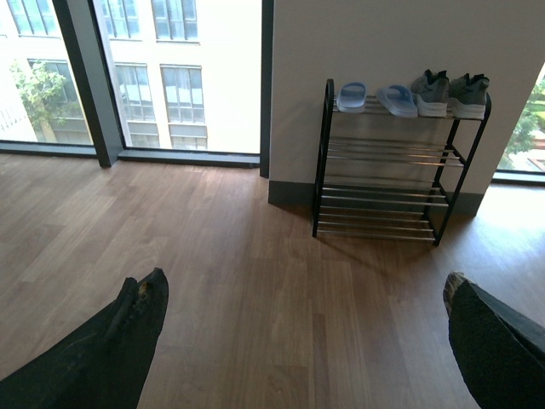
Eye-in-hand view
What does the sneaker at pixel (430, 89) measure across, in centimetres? approximately 10 centimetres
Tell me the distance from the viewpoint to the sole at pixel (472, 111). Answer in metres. approximately 1.04 metres
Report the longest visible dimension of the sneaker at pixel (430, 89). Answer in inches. approximately 6 inches
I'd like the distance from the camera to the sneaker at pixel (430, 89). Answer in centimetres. approximately 104 centimetres
